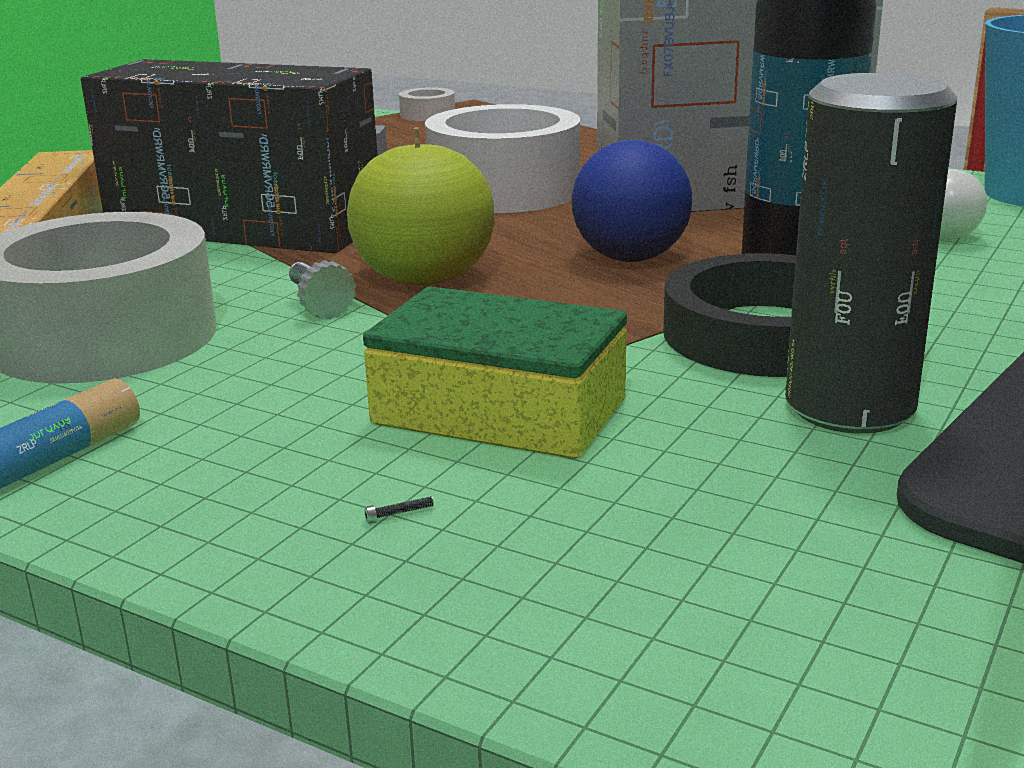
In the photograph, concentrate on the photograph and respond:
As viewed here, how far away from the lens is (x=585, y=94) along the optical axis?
5.669m

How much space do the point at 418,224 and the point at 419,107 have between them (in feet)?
1.444

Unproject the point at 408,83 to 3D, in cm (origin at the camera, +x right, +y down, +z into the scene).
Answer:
(-51.7, -150.0, 602.2)

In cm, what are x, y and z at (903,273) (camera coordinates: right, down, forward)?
(14.7, -4.1, 45.1)

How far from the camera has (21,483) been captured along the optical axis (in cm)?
46.1

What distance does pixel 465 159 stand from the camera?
63.2cm

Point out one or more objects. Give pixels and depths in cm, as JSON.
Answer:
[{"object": "box", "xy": [234, 147], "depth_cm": 69.6}]

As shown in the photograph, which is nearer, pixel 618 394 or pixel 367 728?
pixel 367 728

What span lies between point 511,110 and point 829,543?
49.9 centimetres

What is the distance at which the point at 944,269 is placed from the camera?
65.7cm

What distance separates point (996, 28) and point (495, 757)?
0.597 meters

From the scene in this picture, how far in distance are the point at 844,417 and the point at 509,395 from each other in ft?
0.437

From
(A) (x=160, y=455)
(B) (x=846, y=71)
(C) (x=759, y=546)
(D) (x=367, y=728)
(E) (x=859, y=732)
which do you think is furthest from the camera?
(B) (x=846, y=71)

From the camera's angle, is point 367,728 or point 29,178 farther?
point 29,178

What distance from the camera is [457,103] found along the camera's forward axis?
108.7 centimetres

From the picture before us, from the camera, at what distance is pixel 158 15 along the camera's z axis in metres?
2.016

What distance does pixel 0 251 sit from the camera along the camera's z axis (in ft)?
1.864

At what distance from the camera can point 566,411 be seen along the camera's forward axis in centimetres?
45.9
